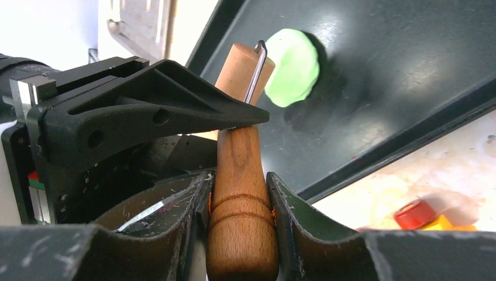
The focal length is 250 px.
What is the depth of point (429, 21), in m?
0.177
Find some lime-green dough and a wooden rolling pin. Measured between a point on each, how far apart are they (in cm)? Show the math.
Lime-green dough: at (292, 51), depth ≈ 23.2 cm
Wooden rolling pin: at (241, 243), depth ≈ 9.2 cm
Gap in the image plane ≈ 12.8 cm
Depth gap = 23.2 - 9.2 = 14.0 cm
Total distance = sqrt(gap in the image plane^2 + depth gap^2) = sqrt(12.8^2 + 14.0^2) = 19.0 cm
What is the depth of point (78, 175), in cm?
11.1
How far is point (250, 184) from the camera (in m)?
0.117
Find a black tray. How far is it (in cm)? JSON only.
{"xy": [405, 86], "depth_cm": 19.5}
